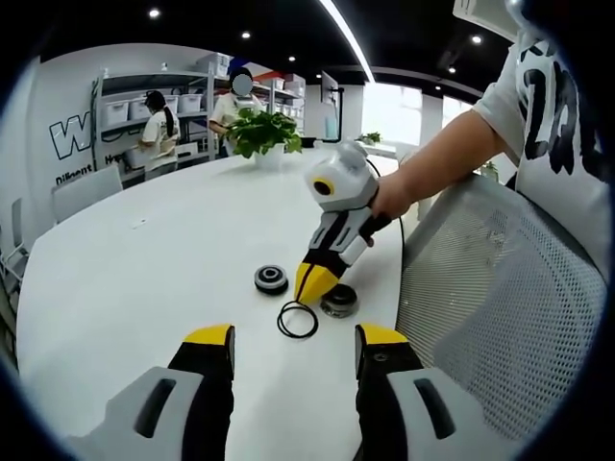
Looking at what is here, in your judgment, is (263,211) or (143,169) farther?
(143,169)

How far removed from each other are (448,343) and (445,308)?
48mm

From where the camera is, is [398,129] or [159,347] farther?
[398,129]

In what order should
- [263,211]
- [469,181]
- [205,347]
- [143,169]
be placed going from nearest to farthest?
[205,347] < [469,181] < [263,211] < [143,169]

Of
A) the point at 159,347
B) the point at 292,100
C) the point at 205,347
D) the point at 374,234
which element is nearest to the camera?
the point at 205,347

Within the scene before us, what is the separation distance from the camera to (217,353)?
0.07m

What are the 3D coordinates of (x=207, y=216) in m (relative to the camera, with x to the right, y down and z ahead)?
(-0.231, -0.042, 0.447)

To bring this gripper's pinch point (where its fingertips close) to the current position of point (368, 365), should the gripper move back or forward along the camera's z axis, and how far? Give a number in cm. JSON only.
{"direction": "back", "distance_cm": 4.6}

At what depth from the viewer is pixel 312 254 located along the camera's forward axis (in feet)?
0.82

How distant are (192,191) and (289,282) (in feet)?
1.83

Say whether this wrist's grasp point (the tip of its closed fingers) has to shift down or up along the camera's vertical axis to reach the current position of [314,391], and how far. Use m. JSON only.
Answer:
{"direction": "down", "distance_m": 0.083}

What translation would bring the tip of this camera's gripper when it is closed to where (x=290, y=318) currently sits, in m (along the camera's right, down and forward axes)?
(-0.018, 0.038, 0.103)

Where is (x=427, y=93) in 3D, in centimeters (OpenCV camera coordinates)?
(331.6, -377.1, 372.5)

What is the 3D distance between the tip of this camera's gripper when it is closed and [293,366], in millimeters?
86

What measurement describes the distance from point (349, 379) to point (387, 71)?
5.73 meters

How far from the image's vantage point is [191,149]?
87.68 inches

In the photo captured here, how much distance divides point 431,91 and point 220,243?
6208 millimetres

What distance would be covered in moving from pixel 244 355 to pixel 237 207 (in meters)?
0.39

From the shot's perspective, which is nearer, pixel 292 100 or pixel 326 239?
pixel 326 239

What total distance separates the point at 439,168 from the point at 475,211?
0.282 ft

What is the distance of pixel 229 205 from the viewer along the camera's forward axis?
51.6 cm

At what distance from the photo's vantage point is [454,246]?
0.24m

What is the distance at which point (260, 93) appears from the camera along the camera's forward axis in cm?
314.6

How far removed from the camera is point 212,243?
1.141 feet

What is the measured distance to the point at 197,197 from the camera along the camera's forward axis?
57.4cm

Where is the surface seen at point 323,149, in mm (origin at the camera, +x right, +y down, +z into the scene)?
(197, -848, 1911)

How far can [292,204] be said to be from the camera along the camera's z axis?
0.53 metres
